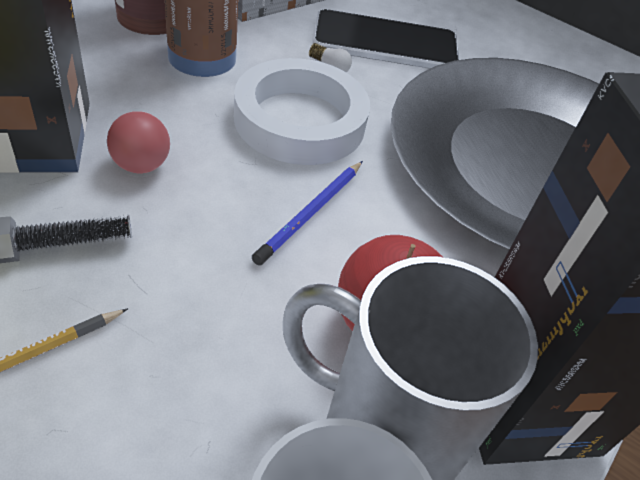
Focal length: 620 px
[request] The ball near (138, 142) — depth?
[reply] About 0.415 metres.
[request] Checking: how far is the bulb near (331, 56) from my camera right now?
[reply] About 0.548 metres.
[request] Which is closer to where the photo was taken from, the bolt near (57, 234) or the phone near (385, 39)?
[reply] It looks like the bolt is nearer.
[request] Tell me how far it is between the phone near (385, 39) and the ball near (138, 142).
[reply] approx 0.289 metres
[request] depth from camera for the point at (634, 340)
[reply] It's roughly 0.247 metres from the lens.
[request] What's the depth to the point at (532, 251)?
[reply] Roughly 0.281 metres from the viewpoint.
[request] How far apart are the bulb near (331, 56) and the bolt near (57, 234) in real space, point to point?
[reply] 0.287 metres
